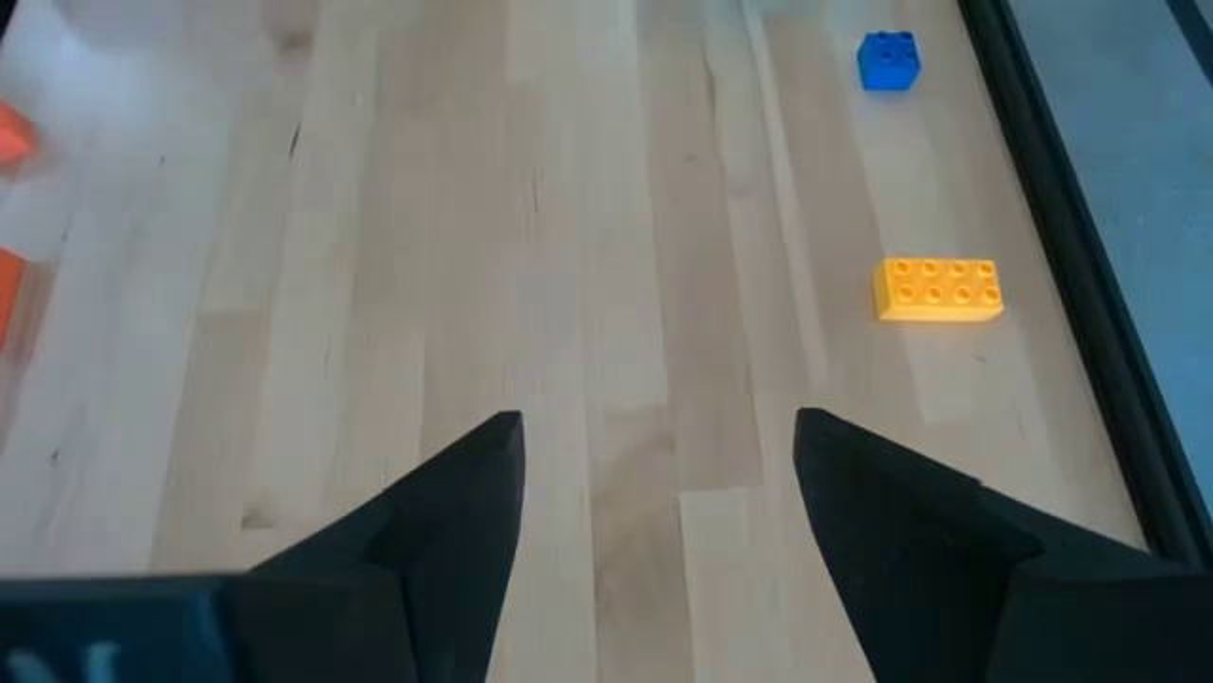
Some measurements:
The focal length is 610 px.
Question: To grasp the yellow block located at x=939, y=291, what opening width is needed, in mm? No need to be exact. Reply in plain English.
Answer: The estimated width of the yellow block located at x=939, y=291 is 37 mm.

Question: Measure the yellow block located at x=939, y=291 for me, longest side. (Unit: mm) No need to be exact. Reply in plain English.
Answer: Measured along its longest side, the yellow block located at x=939, y=291 is about 68 mm.

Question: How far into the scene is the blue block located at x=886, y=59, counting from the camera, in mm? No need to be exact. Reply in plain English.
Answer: The range from the camera to the blue block located at x=886, y=59 is 413 mm.

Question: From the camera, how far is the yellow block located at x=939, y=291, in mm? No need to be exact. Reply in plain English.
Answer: From where the picture was taken, the yellow block located at x=939, y=291 is about 349 mm away.

